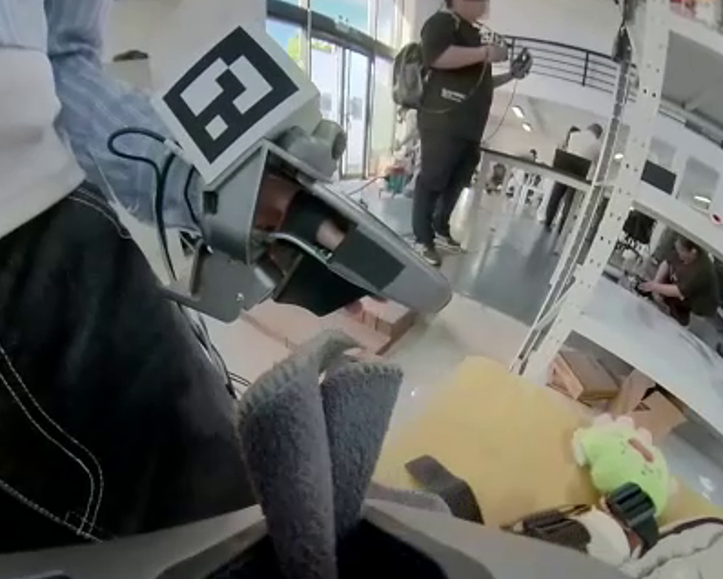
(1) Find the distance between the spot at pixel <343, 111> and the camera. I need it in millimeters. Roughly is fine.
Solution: About 4756 millimeters
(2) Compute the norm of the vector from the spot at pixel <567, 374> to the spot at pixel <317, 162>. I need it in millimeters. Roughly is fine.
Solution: About 1303 millimeters
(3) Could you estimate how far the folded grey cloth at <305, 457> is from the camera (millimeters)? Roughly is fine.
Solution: About 60 millimeters
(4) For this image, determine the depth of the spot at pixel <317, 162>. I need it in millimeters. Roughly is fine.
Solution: About 150 millimeters
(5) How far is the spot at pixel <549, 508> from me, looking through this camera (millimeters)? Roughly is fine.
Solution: About 172 millimeters
